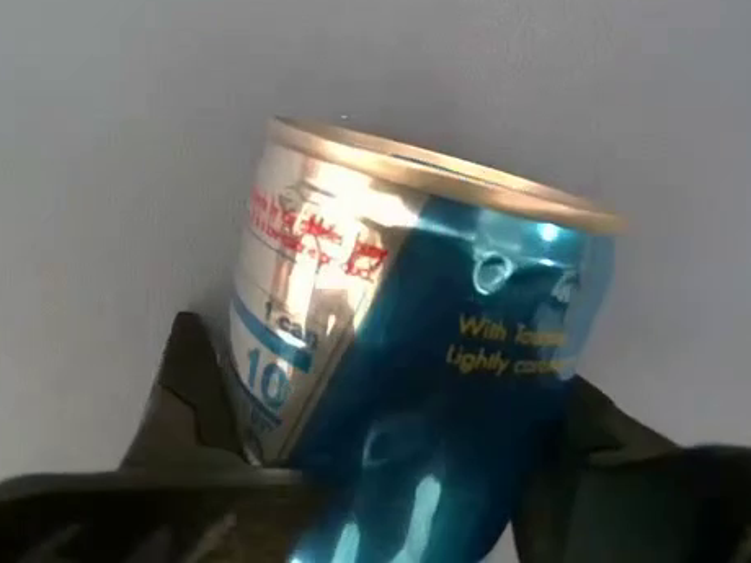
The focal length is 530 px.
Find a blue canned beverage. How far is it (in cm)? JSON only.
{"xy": [425, 263], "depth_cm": 7.4}
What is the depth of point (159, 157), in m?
0.11
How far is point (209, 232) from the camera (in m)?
0.11
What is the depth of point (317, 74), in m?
0.10
